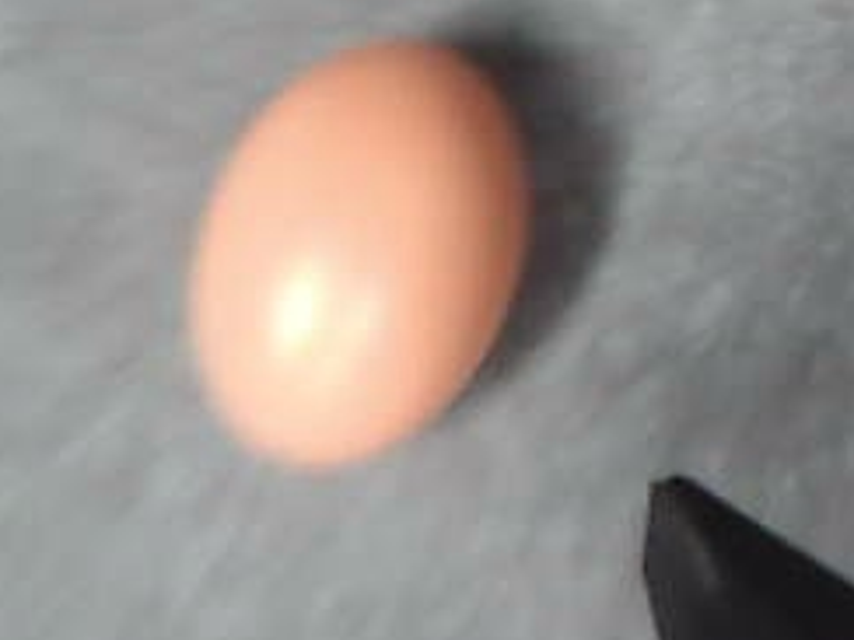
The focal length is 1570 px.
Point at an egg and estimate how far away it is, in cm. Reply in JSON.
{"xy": [358, 250], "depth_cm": 20.1}
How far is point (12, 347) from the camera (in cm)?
26.0
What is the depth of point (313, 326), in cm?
20.2
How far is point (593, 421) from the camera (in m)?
0.225
